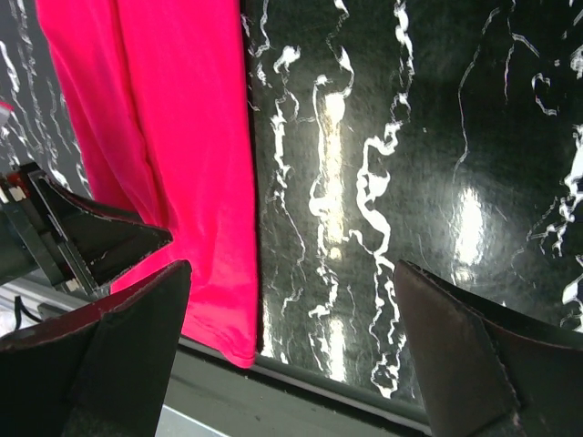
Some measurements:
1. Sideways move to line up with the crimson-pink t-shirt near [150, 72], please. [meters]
left 0.119 m
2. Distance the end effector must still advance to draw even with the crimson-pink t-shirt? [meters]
0.207 m
